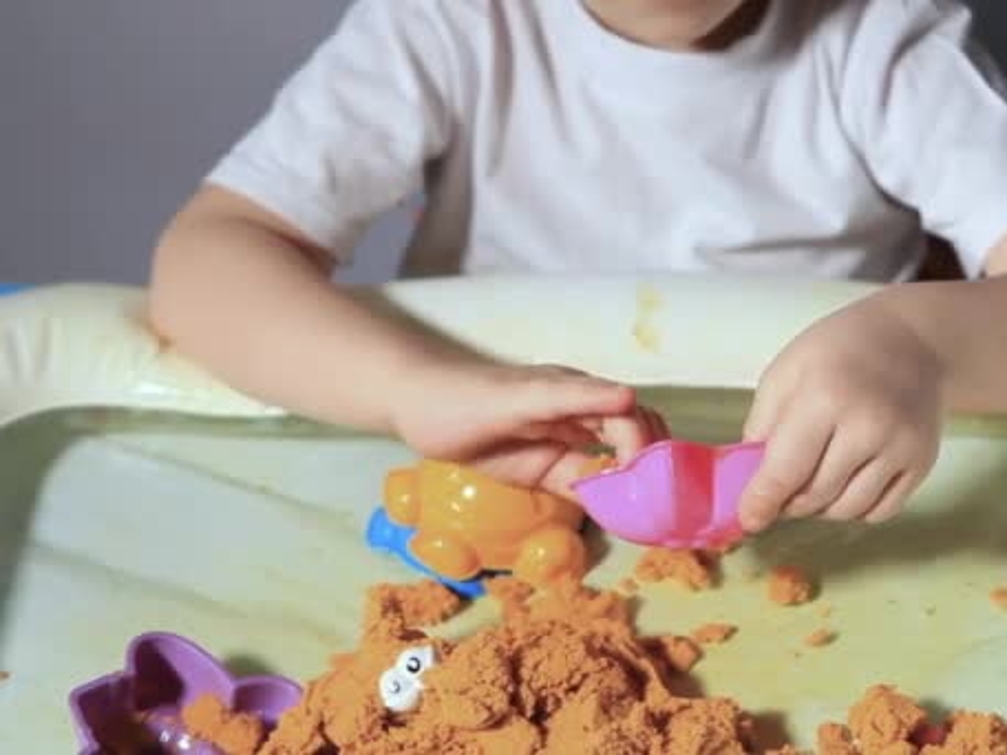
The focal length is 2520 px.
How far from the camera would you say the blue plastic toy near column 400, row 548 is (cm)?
103.0 centimeters
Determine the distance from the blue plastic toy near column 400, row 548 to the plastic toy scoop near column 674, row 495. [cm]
14.6 centimeters
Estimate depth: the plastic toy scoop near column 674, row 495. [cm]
93.9 centimeters
